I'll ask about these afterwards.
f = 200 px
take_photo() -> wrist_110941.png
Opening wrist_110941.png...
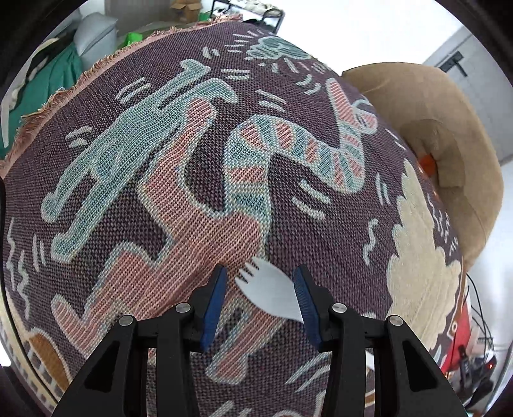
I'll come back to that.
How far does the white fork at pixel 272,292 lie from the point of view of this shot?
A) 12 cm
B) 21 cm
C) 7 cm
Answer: A
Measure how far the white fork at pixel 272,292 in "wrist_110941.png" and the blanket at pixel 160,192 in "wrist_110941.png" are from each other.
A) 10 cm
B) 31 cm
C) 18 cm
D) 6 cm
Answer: A
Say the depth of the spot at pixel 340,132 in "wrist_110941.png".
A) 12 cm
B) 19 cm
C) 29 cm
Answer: B
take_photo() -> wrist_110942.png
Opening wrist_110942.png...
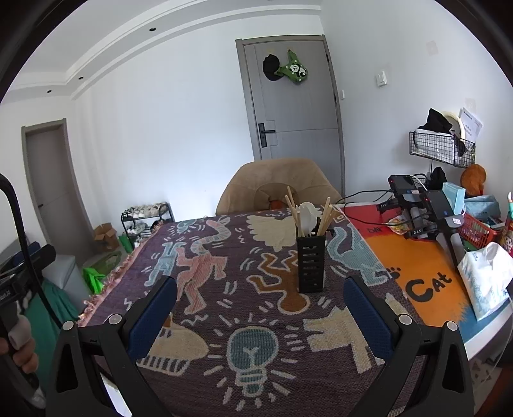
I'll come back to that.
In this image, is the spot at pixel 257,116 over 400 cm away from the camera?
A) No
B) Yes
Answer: A
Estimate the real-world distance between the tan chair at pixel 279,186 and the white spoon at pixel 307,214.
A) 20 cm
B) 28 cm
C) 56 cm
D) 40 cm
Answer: C
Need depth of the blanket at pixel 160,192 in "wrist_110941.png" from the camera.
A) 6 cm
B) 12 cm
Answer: B
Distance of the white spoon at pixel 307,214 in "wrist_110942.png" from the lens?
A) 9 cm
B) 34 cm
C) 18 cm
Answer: B
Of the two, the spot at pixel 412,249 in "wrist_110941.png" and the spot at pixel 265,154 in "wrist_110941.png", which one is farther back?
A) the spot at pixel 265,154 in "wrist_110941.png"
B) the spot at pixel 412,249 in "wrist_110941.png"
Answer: B
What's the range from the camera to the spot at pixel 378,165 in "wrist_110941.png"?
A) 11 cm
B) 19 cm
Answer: B
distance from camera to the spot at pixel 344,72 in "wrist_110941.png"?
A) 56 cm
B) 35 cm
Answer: B
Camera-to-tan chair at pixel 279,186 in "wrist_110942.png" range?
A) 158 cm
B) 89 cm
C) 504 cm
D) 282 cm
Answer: B
